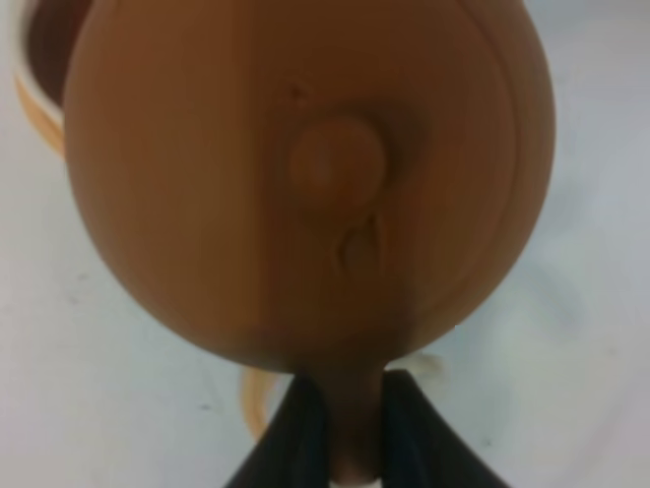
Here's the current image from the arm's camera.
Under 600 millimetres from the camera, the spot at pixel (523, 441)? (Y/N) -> Y
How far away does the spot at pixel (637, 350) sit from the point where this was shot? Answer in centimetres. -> 34.9 centimetres
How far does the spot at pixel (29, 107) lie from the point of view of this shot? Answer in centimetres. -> 23.5 centimetres
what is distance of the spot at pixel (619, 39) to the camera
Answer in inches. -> 12.6 inches
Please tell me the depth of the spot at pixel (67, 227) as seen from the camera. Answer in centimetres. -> 24.6 centimetres
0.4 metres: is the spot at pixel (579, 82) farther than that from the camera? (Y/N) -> N
